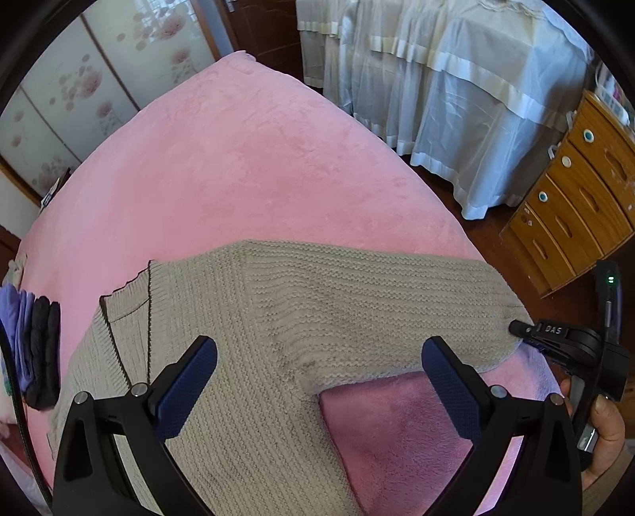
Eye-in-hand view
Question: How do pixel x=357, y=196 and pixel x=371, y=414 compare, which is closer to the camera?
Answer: pixel x=371, y=414

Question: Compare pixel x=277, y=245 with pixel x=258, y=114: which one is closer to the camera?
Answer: pixel x=277, y=245

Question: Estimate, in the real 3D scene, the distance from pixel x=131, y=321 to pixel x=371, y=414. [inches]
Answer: 14.6 inches

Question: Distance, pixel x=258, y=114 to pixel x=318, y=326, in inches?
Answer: 18.3 inches

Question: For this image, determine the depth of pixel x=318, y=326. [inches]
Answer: 8.7 inches

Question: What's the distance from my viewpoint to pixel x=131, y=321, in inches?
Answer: 11.9 inches

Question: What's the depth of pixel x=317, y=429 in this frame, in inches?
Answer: 8.3 inches

